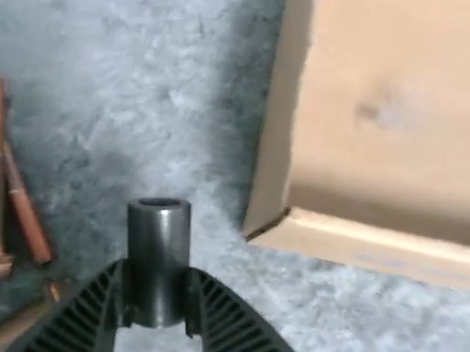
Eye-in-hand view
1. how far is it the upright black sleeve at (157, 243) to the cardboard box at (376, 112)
12.0 centimetres
